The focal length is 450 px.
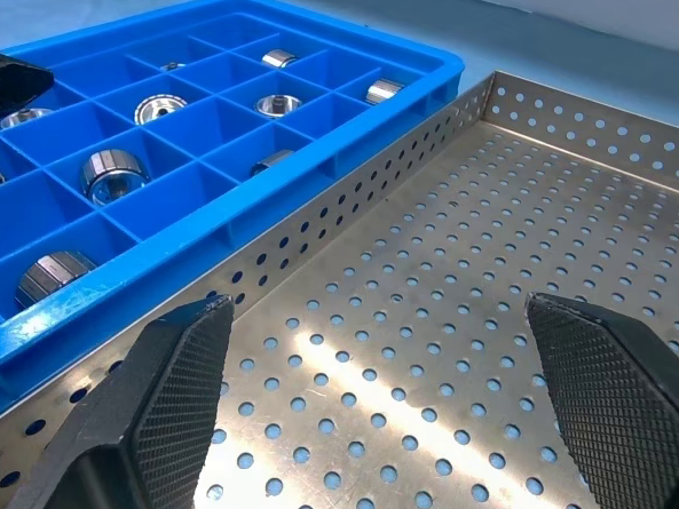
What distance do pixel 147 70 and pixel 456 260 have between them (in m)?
0.283

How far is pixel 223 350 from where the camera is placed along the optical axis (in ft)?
0.316

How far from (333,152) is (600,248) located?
178 mm

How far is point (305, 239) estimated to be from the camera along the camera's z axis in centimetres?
24.8

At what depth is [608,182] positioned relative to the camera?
0.341 m

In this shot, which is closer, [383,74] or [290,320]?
[290,320]

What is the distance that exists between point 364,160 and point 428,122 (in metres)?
0.059

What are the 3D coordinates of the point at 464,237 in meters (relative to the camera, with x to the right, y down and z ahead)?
(0.078, -0.011, 0.288)

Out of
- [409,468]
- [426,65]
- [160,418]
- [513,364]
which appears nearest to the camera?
[160,418]

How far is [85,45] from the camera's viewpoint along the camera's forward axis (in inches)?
13.41

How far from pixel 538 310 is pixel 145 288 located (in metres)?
0.153

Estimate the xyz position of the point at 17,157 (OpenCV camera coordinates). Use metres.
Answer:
(-0.183, -0.056, 0.254)

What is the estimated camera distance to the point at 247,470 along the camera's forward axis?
0.180 metres

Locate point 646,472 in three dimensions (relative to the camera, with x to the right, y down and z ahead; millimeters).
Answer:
(44, 32, 66)

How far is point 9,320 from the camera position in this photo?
0.486 feet

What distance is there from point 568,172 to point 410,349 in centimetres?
21.8

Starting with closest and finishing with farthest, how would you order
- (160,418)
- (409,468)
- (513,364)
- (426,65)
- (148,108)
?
(160,418) < (409,468) < (513,364) < (148,108) < (426,65)

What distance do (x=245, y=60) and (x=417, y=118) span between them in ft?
0.533

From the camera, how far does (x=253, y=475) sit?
17.9 cm

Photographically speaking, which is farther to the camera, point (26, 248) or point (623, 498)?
point (26, 248)

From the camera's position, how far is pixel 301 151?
0.808 feet

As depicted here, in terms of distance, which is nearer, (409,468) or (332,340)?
(409,468)

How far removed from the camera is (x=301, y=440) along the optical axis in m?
0.190
